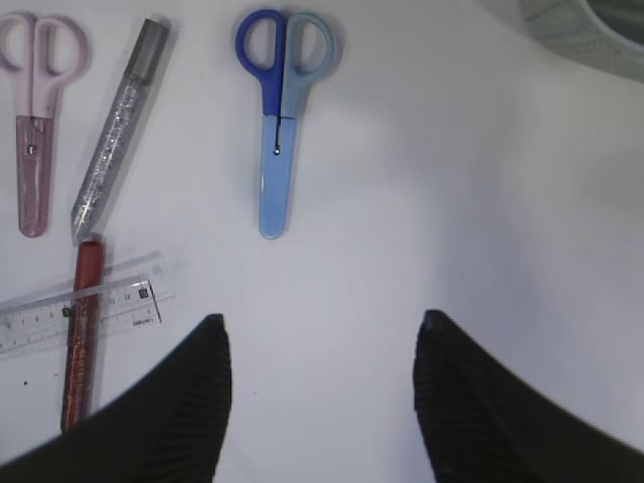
[INFO] sensor-to-spot at pixel (569, 257) distance: 28.1 centimeters
[INFO] farthest of the spot at pixel (567, 424) and the spot at pixel (115, 123): The spot at pixel (115, 123)
[INFO] range to the spot at pixel (462, 55): 26.7 centimeters
